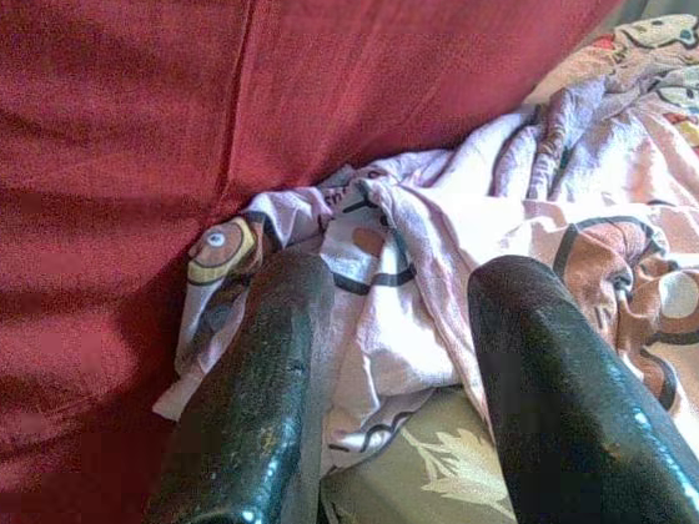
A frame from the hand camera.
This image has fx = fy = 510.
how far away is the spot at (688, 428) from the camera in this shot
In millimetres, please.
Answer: about 386 millimetres
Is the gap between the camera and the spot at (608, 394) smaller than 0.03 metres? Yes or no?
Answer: no
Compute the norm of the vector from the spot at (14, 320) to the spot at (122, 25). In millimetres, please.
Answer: about 175 millimetres
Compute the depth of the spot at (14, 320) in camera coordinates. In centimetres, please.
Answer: about 27.9 centimetres
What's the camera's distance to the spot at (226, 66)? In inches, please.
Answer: about 10.0 inches
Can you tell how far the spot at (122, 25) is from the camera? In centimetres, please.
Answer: about 20.0 centimetres
